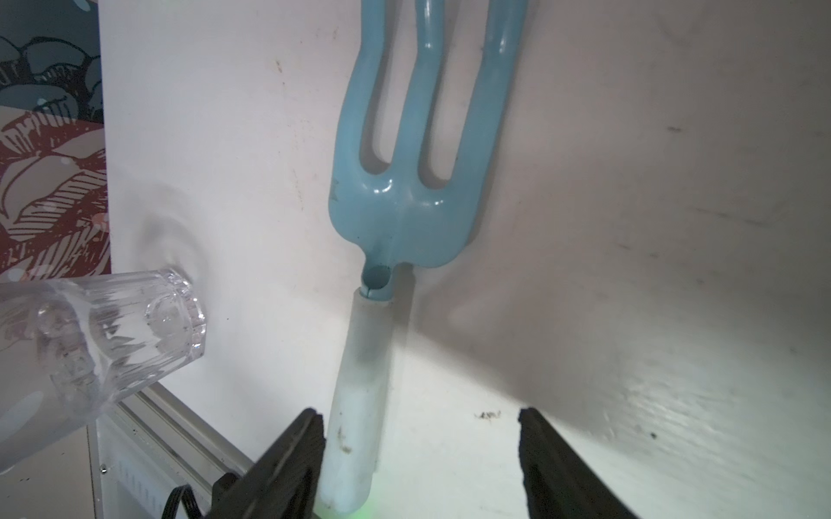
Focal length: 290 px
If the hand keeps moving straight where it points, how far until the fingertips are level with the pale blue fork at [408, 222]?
46 mm.
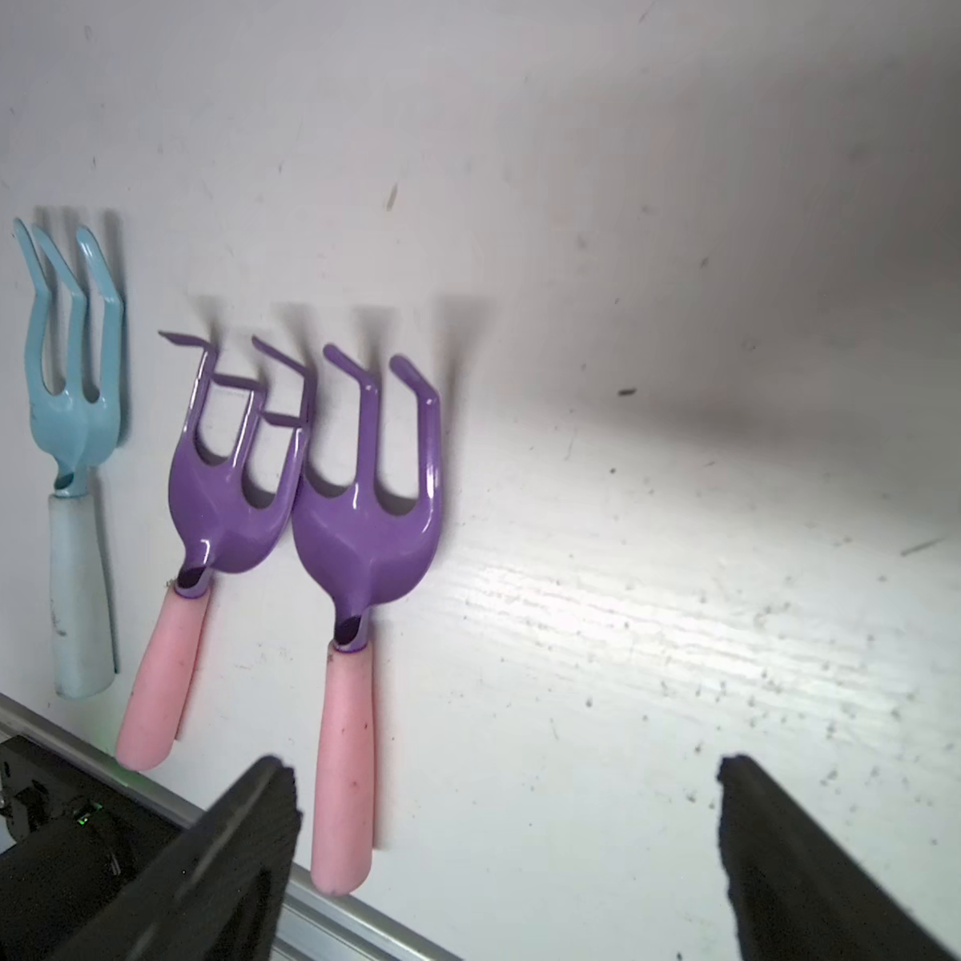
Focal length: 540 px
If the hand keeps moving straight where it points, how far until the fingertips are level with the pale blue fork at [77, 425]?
177 mm.
